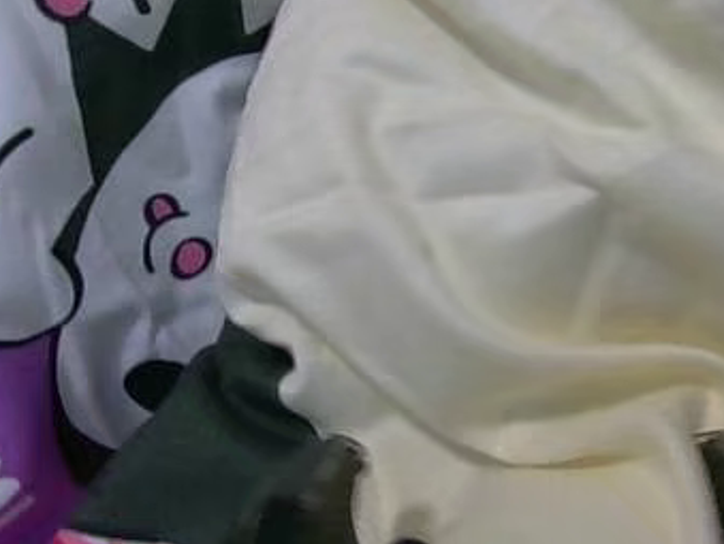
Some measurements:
Determine whether pixel (530, 16) is positioned farther from the camera than pixel (319, 56). (Y/N)

N

Which is farther away in this picture, pixel (45, 363) or pixel (611, 112)?

pixel (45, 363)

So how far away from us is pixel (107, 331) in this picture?

0.236 meters

Along the viewing direction, how far away is pixel (663, 504)?

0.095 meters

how far away is pixel (39, 301) from pixel (530, 16)

0.163 meters

What's the camera's distance to pixel (39, 301)?

0.235 meters

Give me the direct distance from pixel (45, 363) to pixel (107, 331).

0.017 meters

